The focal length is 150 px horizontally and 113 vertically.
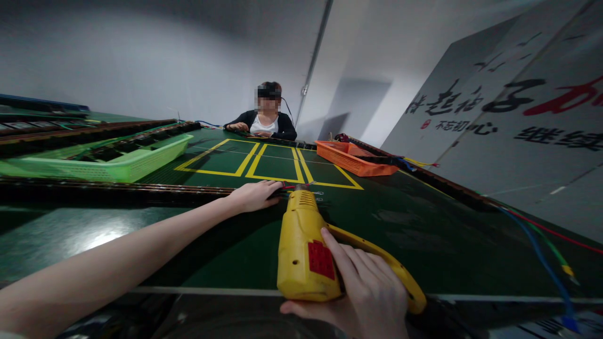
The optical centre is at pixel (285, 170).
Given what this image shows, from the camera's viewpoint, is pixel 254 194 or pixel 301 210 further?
pixel 254 194

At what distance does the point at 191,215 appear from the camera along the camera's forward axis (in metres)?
0.22

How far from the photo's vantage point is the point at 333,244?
18.9 cm

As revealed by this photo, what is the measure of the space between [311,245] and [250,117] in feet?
4.46

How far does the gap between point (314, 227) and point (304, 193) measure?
98 mm

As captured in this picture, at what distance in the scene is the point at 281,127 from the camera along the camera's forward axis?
1302 mm

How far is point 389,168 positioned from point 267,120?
1039 mm

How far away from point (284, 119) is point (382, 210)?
3.799ft

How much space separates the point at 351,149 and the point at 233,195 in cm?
86.6

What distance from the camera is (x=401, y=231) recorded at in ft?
1.11

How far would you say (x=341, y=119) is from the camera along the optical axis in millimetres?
2763

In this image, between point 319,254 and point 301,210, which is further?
point 301,210

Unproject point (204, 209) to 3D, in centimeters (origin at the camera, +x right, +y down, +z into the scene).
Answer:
(-12.6, 8.1, 23.5)

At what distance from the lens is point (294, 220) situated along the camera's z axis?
23.3cm

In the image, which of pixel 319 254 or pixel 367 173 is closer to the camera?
pixel 319 254

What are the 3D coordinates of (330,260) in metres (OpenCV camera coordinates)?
(0.050, 0.134, 0.167)

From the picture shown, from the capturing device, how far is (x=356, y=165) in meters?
0.62

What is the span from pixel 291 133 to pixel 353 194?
2.992 feet

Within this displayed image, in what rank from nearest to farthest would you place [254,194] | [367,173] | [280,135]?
[254,194], [367,173], [280,135]

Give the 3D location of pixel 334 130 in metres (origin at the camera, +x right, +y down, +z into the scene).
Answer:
(0.918, -0.978, 2.832)

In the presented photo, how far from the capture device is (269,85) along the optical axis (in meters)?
1.16

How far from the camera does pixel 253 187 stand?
1.022 ft

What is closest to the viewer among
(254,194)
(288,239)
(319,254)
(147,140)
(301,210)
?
(319,254)
